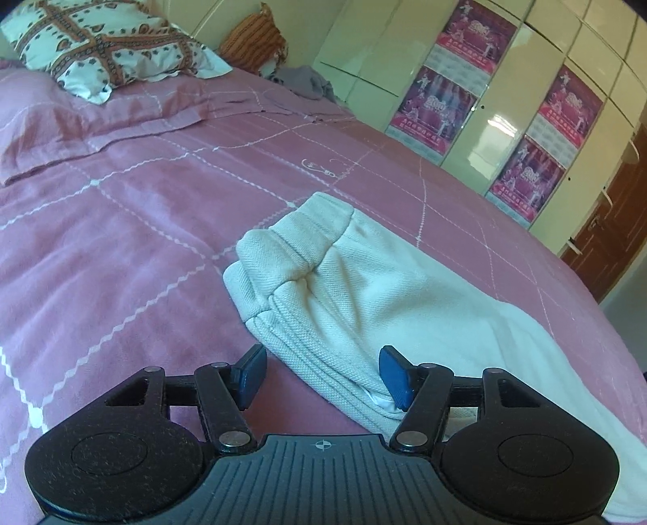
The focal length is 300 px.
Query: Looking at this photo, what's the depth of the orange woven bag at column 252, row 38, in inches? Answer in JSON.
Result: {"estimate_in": 28.9}
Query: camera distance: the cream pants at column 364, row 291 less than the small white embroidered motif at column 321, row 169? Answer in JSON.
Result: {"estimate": true}
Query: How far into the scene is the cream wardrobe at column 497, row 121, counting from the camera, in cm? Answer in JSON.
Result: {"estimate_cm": 145.9}
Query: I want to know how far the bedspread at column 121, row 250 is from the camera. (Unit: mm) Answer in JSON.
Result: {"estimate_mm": 173}
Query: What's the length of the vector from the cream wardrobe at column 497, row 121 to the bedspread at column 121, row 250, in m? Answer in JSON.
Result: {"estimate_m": 2.011}
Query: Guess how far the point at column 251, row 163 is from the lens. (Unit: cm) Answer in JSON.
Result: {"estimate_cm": 37.2}
